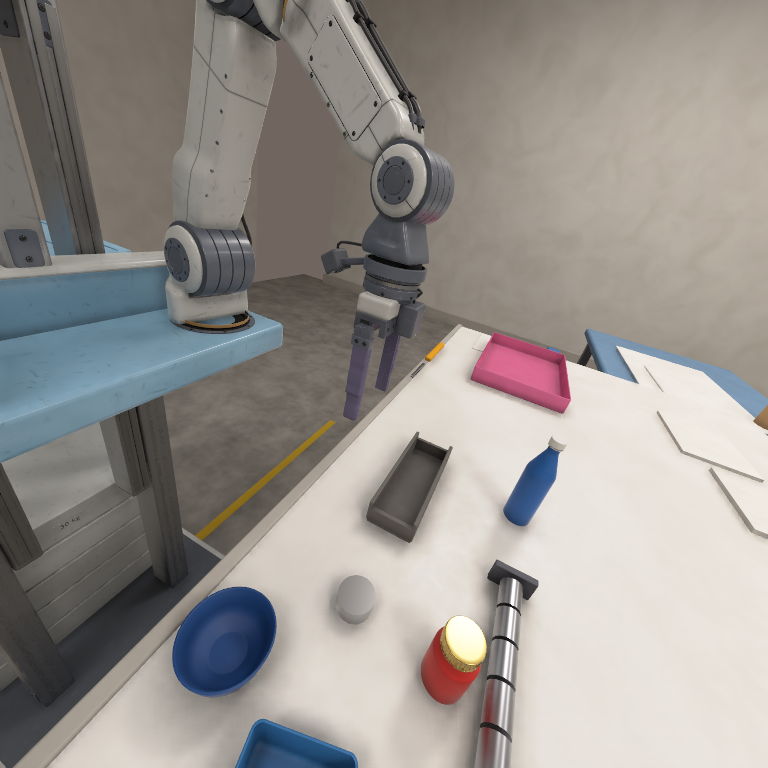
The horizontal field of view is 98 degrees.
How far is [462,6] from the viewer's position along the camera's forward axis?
11.478 feet

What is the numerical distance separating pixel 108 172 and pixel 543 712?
5.161 metres

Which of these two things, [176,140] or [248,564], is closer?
[248,564]

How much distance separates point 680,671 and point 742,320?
181.87 inches

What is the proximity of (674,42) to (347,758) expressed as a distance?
201.07 inches

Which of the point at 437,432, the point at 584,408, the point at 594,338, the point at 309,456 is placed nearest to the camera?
the point at 437,432

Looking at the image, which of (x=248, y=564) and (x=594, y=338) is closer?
(x=248, y=564)

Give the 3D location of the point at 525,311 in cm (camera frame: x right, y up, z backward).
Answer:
(183.9, 94.2, -434.3)

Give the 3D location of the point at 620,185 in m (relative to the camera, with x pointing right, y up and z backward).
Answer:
(2.487, 2.088, -3.514)

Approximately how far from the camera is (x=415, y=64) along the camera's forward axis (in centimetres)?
384.7

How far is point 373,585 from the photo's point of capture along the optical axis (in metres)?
0.525

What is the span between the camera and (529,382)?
1.337 metres

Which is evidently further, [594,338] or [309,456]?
[594,338]

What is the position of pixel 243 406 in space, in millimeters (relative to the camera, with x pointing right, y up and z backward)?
(-913, -146, -2172)

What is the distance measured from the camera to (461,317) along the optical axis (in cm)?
458.5

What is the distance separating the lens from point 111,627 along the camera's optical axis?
0.890 m

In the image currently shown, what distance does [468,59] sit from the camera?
3638 millimetres

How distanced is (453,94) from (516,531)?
15.737 feet

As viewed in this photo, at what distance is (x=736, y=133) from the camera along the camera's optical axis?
3.059 m

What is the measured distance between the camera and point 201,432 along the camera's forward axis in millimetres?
1893

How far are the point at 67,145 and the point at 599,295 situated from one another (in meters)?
4.650

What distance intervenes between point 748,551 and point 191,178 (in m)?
1.303

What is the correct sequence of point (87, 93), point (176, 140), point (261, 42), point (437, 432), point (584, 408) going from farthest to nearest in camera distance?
point (176, 140), point (87, 93), point (584, 408), point (437, 432), point (261, 42)
